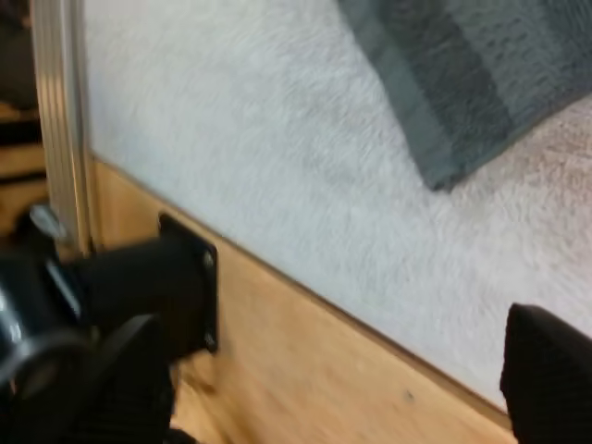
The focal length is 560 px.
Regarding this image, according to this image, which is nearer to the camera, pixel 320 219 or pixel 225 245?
pixel 320 219

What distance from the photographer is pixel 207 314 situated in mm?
429

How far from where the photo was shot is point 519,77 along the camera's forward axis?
208 mm

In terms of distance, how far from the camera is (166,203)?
0.448 metres

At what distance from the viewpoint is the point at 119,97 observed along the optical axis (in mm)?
460

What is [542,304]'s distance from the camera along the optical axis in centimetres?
22.0

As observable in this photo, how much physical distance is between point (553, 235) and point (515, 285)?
2.7 cm

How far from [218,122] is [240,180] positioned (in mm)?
40

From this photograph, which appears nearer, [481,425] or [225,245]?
[481,425]

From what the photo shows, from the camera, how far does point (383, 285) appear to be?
0.929 ft

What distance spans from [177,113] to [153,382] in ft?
1.055

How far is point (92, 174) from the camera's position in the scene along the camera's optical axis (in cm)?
54.1

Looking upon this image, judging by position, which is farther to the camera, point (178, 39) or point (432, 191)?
point (178, 39)

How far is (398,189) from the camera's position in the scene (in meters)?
0.261

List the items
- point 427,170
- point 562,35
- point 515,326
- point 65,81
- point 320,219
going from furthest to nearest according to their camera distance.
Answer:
point 65,81 → point 320,219 → point 427,170 → point 562,35 → point 515,326

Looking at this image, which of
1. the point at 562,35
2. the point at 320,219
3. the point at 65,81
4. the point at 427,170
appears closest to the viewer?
the point at 562,35

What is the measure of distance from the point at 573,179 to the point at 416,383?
0.131 meters

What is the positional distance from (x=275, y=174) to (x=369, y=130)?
0.261 ft

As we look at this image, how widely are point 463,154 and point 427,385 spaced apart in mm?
117

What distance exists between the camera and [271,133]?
0.323m

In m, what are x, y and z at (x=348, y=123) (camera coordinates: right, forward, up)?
(0.022, 0.276, 0.053)

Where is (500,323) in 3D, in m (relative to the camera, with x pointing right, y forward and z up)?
(0.083, 0.236, -0.039)

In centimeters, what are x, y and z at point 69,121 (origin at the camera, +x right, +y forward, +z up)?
(-21.3, 51.9, 10.0)
